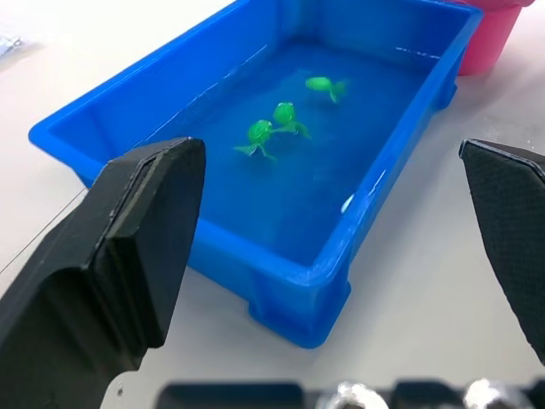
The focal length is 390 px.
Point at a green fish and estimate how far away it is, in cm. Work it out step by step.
Position in the image: (320, 83)
Opposite edges: (305, 84), (344, 93)
Apparent span = √((344 − 305)² + (93 − 84)²) = 40 px
Actual span ≈ 3.5 cm
Depth = focal length × actual span ÷ apparent span = 390 × 3.5 ÷ 40 = 34.1 cm
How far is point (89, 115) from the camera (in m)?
0.229
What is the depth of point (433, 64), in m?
0.341
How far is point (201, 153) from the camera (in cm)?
9.5
